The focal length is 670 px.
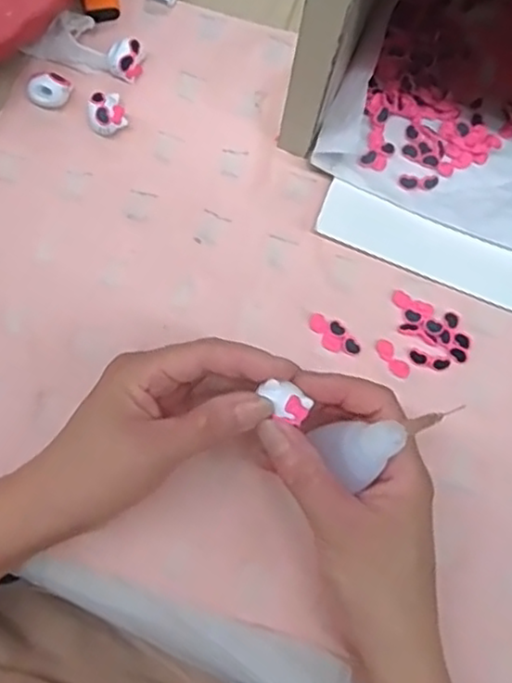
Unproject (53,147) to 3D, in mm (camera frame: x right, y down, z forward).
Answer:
(-132, -127, 415)

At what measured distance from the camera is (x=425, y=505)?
1.108 ft

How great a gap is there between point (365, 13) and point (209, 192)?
0.151 metres

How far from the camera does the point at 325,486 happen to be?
32.7 centimetres

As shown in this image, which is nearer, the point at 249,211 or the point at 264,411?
the point at 264,411

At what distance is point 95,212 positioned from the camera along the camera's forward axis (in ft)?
1.343

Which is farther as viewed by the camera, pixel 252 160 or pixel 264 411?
pixel 252 160

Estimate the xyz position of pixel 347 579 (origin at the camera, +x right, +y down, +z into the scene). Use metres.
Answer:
(0.040, 0.104, 0.326)

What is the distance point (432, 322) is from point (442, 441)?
0.067m

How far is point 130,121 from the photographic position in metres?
0.416

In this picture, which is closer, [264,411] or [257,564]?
[264,411]

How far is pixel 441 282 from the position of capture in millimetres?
415

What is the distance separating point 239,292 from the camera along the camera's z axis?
40.6 cm

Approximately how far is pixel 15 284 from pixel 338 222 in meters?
0.199

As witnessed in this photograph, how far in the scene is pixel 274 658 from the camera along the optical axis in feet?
1.264

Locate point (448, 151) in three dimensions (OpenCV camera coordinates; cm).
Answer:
(11.8, -12.0, 40.6)

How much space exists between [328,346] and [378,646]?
0.152m

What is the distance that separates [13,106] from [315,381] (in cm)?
26.9

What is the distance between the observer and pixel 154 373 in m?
0.332

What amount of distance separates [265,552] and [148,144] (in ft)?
0.831

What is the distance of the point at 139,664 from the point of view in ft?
1.216
